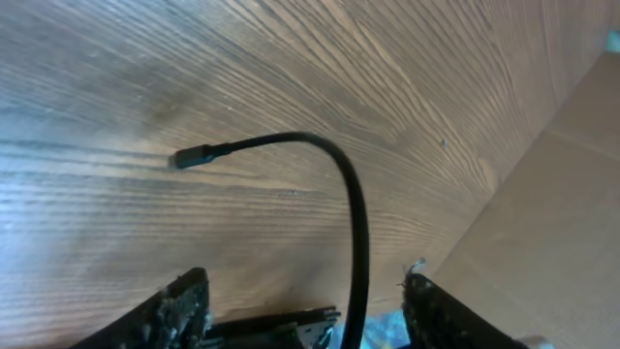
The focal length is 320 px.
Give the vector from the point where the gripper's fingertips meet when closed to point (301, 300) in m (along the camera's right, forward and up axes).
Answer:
(-0.013, 0.387, -0.158)

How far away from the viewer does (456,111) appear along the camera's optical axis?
1.516 feet

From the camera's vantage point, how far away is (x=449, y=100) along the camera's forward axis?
43.3 centimetres

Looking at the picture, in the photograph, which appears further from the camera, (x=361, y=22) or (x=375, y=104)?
(x=375, y=104)

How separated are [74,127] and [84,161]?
2.4 centimetres

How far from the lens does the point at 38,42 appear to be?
0.533ft

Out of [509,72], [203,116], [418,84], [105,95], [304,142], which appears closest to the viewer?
[105,95]

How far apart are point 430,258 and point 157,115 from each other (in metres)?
0.713

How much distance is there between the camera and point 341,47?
27.9 cm

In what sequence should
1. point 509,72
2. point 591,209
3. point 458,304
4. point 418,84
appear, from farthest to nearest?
1. point 591,209
2. point 509,72
3. point 418,84
4. point 458,304

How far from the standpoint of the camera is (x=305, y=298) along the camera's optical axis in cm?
48.7

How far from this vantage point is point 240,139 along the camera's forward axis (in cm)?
26.7

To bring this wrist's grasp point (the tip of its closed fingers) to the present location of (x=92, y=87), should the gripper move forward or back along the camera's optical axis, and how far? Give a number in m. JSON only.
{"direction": "forward", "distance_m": 0.091}

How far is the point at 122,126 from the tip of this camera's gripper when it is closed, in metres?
0.179

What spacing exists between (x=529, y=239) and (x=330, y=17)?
743 mm

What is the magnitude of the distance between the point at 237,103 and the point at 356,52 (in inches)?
4.84

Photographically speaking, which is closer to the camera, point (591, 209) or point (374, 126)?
point (374, 126)

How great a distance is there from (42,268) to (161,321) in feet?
0.753

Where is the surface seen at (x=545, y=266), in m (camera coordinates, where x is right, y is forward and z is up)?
(0.530, 0.704, -0.206)

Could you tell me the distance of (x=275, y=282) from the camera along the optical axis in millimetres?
414

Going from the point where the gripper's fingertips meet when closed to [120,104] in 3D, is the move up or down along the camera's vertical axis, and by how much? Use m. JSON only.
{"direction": "up", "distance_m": 0.079}

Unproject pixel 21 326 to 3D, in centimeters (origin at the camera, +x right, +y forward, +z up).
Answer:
(-22.0, 23.8, -11.5)

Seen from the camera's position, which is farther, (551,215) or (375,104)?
(551,215)

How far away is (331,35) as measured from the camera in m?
0.266

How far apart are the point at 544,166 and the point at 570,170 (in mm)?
48

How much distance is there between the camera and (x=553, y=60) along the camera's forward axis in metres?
0.578

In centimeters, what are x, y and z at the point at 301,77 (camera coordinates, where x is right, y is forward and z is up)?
(-0.8, 27.0, 8.4)
